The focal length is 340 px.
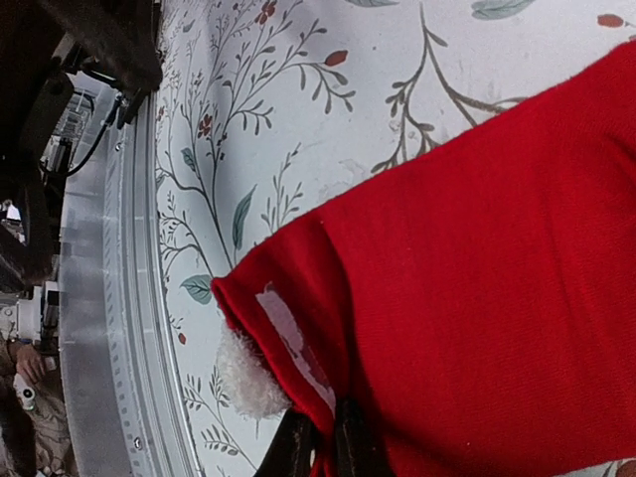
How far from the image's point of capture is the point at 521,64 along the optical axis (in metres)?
0.08

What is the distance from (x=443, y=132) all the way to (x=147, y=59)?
9.0 cm

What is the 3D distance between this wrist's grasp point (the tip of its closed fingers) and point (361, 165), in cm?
7.8

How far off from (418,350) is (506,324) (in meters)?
0.02

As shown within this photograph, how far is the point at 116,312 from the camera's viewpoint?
243mm

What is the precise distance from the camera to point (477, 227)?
7.1 centimetres

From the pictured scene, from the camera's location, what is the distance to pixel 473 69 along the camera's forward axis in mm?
86

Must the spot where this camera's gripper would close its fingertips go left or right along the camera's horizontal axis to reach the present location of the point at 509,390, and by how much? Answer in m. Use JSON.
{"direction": "right", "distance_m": 0.040}

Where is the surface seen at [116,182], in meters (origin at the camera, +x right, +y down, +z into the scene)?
(-0.200, -0.053, 0.290)

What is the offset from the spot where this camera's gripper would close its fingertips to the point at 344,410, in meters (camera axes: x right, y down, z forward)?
(0.005, -0.006, -0.012)

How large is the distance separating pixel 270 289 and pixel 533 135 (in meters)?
0.08

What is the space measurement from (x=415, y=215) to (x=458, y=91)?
4.2 centimetres

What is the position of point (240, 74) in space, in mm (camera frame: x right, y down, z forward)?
(-43, -89, 169)

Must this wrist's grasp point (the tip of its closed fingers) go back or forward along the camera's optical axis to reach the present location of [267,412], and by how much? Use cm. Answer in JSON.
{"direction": "back", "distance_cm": 1.7}

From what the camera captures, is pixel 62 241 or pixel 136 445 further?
pixel 62 241

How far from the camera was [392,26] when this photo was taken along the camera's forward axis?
0.11 m

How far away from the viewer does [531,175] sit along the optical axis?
0.212 feet

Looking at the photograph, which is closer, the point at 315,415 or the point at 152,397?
the point at 315,415

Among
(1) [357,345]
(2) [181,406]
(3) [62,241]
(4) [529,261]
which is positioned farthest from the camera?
(3) [62,241]

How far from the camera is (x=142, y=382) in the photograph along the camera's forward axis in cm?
19.8

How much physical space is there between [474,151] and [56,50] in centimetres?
18.1

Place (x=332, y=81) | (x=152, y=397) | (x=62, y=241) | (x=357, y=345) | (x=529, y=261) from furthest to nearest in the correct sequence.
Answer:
(x=62, y=241) → (x=152, y=397) → (x=332, y=81) → (x=357, y=345) → (x=529, y=261)

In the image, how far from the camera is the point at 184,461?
15.6 centimetres

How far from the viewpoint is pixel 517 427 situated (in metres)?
0.06

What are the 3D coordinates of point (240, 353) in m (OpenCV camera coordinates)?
(-0.019, 0.028, 0.078)

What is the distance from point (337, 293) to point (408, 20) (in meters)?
0.10

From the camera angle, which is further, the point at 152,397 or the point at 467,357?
the point at 152,397
